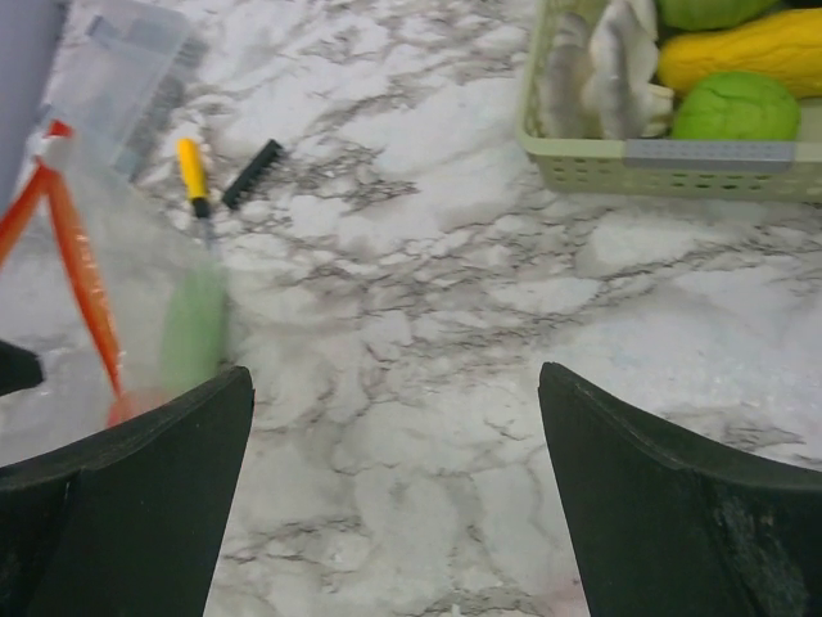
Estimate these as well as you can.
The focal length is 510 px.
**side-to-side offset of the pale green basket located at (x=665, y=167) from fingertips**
Right by 0.147 meters.

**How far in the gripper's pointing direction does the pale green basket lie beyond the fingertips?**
0.158 meters.

